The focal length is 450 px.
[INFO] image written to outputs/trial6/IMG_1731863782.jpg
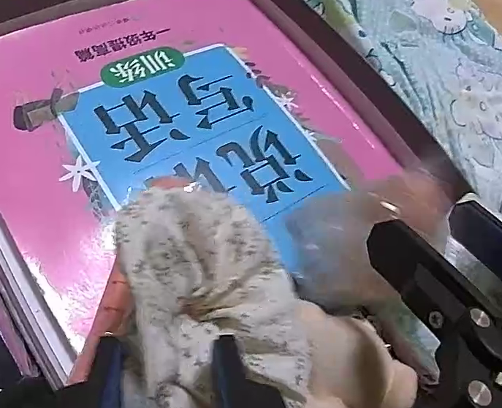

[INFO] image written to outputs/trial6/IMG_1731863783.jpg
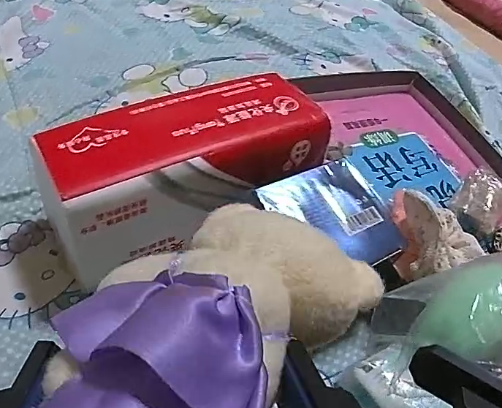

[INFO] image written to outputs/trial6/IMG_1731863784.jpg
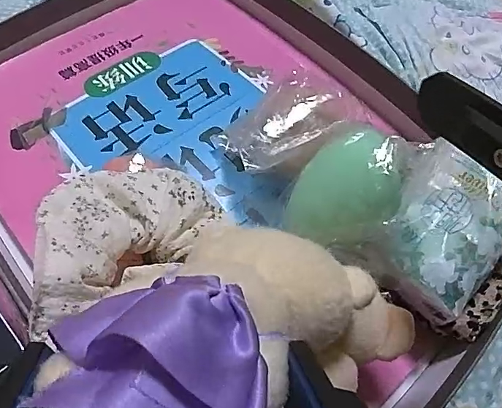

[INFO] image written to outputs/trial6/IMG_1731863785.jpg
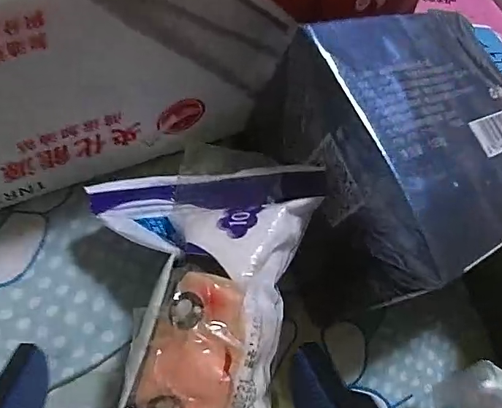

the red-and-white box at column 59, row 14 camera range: 81mm.
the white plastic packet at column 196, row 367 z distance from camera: 93mm.
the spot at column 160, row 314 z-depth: 98mm.
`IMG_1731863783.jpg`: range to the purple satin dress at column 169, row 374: 77mm.
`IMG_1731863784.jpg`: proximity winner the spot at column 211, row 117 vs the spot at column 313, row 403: The spot at column 313, row 403.
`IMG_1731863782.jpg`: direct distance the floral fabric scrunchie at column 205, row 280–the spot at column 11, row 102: 150mm.
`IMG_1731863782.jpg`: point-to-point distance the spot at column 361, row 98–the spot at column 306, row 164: 67mm.
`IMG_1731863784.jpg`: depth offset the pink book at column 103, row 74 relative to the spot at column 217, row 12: -44mm.
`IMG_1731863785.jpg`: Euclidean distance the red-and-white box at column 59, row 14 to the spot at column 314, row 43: 61mm.
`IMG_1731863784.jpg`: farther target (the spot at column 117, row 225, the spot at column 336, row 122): The spot at column 336, row 122.
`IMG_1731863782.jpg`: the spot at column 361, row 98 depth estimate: 268mm.
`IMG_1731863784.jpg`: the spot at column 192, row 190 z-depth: 176mm.
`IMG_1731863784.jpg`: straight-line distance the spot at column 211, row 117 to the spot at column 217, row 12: 99mm.
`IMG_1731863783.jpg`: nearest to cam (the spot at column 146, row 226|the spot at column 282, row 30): The spot at column 146, row 226.
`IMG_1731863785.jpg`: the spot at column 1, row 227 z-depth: 122mm.
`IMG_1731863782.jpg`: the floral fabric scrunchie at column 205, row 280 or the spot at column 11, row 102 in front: The floral fabric scrunchie at column 205, row 280.
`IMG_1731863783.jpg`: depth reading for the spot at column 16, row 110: 354mm.
